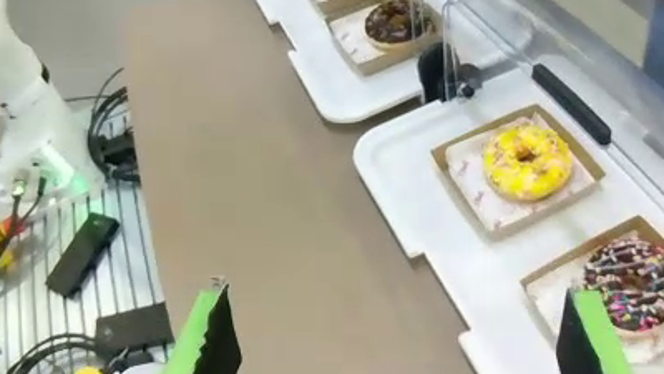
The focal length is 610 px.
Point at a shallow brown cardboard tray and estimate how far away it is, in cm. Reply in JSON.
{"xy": [532, 110], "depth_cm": 67.4}
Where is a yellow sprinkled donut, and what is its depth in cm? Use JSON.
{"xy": [528, 157], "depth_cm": 64.7}
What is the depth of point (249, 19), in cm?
97.3
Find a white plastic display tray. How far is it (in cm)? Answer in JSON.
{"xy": [507, 346], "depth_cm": 51.5}
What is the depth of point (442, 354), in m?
0.529
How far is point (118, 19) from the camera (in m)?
2.690
